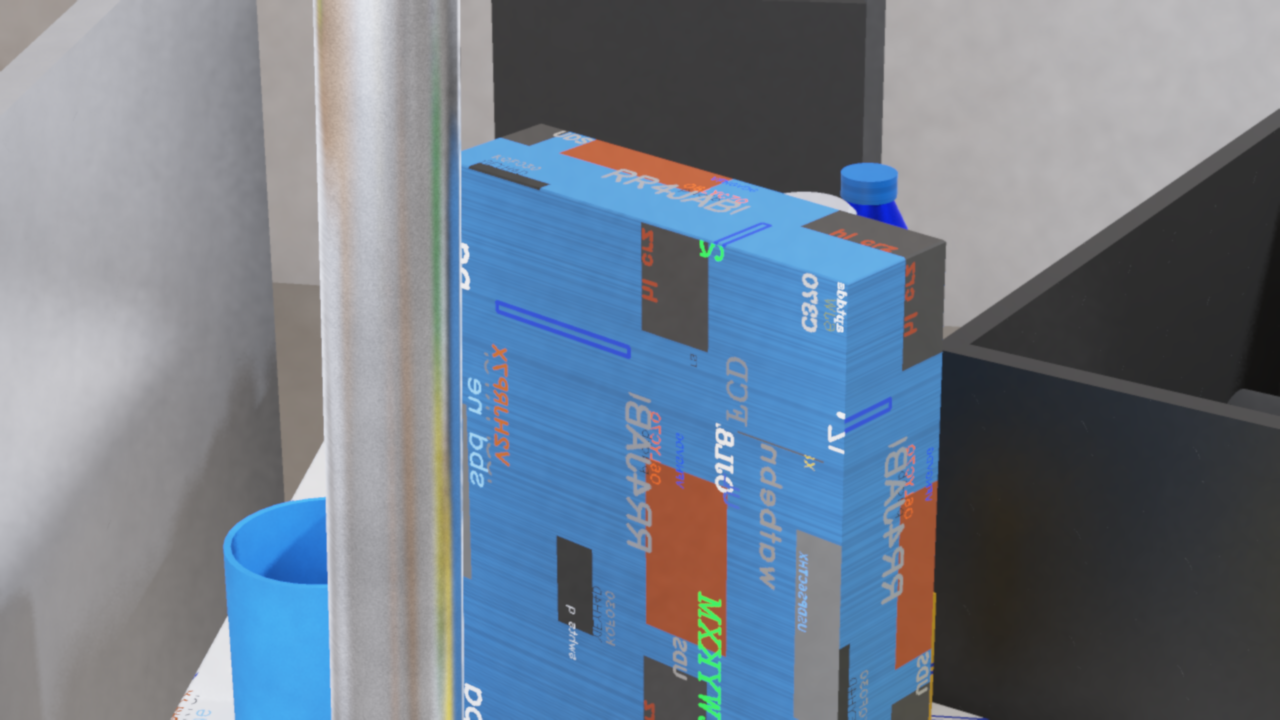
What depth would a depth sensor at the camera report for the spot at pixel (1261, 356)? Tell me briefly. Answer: About 5.2 feet.
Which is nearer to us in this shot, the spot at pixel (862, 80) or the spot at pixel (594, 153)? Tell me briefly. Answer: It looks like the spot at pixel (594, 153) is nearer.
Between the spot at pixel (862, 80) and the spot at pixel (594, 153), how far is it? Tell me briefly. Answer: Around 4.6 feet, point to point.
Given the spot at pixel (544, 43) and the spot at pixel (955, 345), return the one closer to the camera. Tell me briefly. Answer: It's the spot at pixel (955, 345).
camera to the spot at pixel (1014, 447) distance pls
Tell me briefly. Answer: 4.2 feet.
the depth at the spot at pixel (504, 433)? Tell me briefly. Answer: The camera is 3.8 feet from the spot at pixel (504, 433).
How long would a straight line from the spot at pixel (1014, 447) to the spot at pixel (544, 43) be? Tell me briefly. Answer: My estimate is 4.4 feet.
